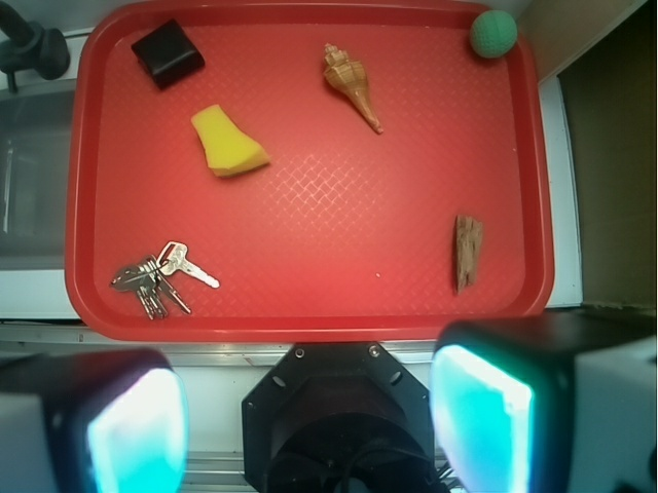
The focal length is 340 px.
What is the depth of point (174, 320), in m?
0.290
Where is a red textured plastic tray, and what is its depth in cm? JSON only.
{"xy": [307, 205], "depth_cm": 30.2}
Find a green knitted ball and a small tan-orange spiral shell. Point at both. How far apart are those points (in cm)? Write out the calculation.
Green knitted ball: pixel (492, 34), depth ≈ 28.7 cm
Small tan-orange spiral shell: pixel (352, 84), depth ≈ 29.8 cm
Offset across the image ≈ 13.5 cm
Depth offset = 29.8 − 28.7 = 1.1 cm
Distance = √(offset across the image² + depth offset²) = √(13.5² + 1.1²) = 13.5 cm
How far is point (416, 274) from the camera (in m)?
0.299
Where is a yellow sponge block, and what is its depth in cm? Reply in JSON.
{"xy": [228, 144], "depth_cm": 28.5}
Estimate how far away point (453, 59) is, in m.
0.310
